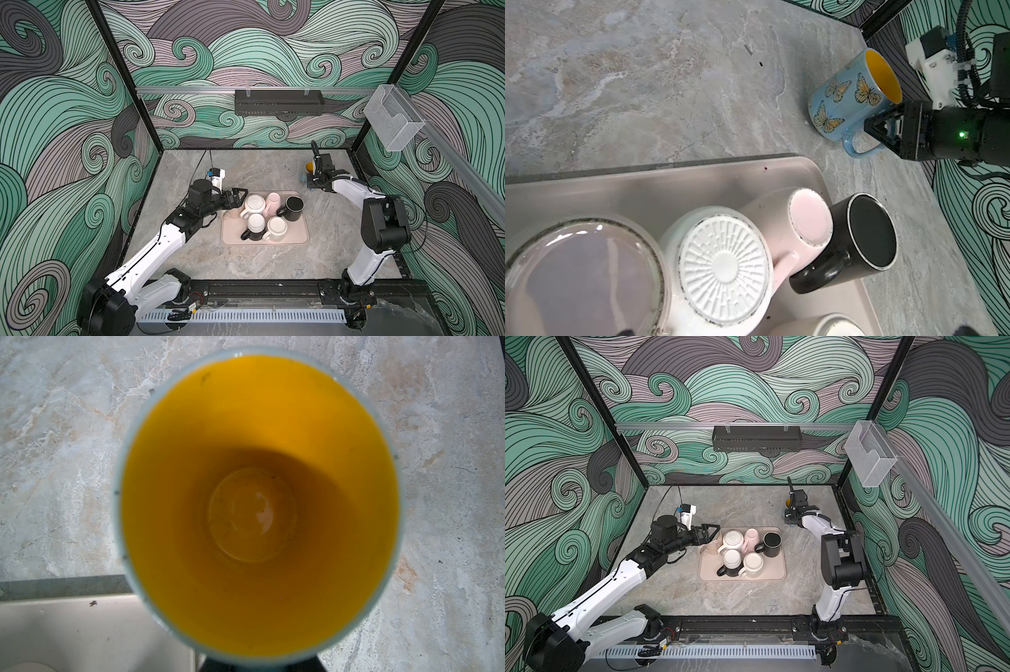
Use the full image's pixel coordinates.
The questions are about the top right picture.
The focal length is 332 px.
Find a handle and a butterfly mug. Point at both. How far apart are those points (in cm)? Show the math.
Handle: at (856, 154), depth ≈ 55.9 cm
Butterfly mug: at (855, 95), depth ≈ 46.0 cm
Difference across the image ≈ 8.0 cm
Depth difference = 55.9 − 46.0 = 9.9 cm
Total distance = √(difference across the image² + depth difference²) = √(8.0² + 9.9²) = 12.7 cm
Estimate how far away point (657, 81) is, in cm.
37.8
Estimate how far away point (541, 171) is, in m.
0.271
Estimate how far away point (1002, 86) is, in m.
0.301
